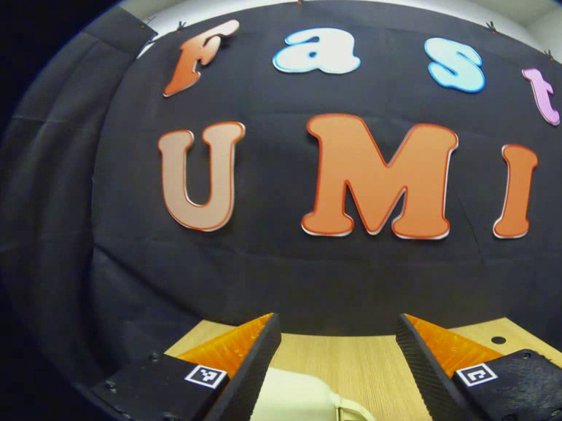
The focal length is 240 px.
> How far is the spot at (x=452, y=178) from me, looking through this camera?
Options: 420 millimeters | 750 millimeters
420 millimeters
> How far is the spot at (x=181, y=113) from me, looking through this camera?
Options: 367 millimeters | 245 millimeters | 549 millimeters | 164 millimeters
549 millimeters
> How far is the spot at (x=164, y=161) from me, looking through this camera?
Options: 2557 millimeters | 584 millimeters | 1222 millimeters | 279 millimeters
584 millimeters
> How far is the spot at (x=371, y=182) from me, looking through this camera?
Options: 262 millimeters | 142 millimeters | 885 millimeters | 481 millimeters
481 millimeters
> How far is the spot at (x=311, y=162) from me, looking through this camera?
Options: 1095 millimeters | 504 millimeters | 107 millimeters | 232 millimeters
504 millimeters
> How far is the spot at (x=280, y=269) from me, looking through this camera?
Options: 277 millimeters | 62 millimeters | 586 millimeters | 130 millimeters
586 millimeters
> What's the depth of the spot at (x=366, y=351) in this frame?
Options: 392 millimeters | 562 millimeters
562 millimeters
